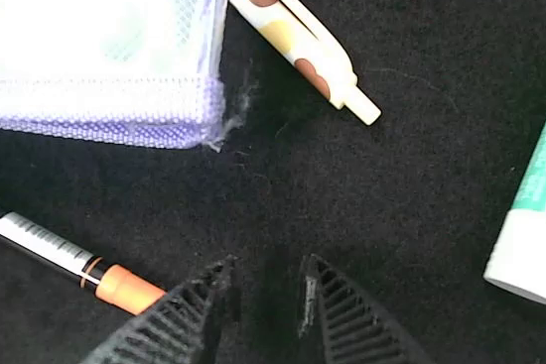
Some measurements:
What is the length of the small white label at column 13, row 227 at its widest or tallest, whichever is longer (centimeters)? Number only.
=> 3.0
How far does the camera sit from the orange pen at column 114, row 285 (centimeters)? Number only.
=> 13.2
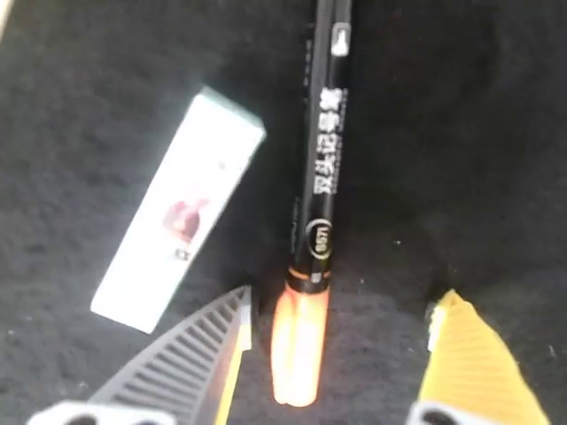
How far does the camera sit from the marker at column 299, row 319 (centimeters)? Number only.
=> 13.0
